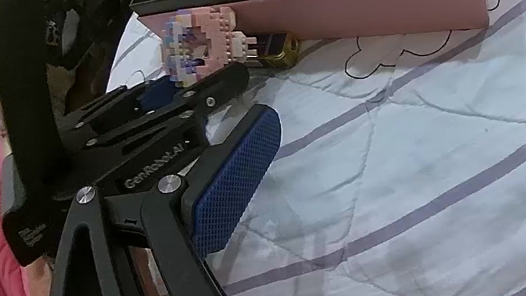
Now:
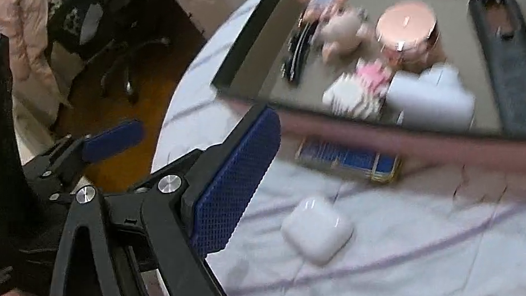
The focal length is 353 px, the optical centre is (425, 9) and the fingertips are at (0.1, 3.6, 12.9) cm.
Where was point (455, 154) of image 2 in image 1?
[342, 18]
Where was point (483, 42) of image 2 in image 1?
out of view
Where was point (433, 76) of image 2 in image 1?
out of view
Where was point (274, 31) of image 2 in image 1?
out of view
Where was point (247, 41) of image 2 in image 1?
out of view
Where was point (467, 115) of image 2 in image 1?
out of view
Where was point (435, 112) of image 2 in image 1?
out of view
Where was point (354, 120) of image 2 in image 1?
out of view
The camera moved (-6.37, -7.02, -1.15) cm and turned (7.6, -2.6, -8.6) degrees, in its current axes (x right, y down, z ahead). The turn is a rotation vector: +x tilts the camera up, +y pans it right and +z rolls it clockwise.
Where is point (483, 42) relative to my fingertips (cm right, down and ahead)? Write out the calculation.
Same point in image 1: out of view, so can't triangulate
Depth by eye ≈ 28.4 cm
Right of the camera = (x - centre x) * depth / focal length = (483 - 425) * 28.4 / 353 = 4.7 cm
Down from the camera = (y - centre y) * depth / focal length = (42 - 9) * 28.4 / 353 = 2.7 cm
Offset = (right, down, depth) - fingertips = (4.7, 2.7, 28.4) - (0.1, 3.6, 12.9) = (4.6, -0.9, 15.5) cm
Would closing now pinch that exact spot? no
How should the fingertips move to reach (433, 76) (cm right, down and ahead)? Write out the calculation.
Same point in image 1: out of view, so can't triangulate
Depth by eye ≈ 23.7 cm
Right of the camera = (x - centre x) * depth / focal length = (433 - 425) * 23.7 / 353 = 0.5 cm
Down from the camera = (y - centre y) * depth / focal length = (76 - 9) * 23.7 / 353 = 4.5 cm
Offset = (right, down, depth) - fingertips = (0.5, 4.5, 23.7) - (0.1, 3.6, 12.9) = (0.4, 0.9, 10.8) cm
Would closing now pinch that exact spot? no
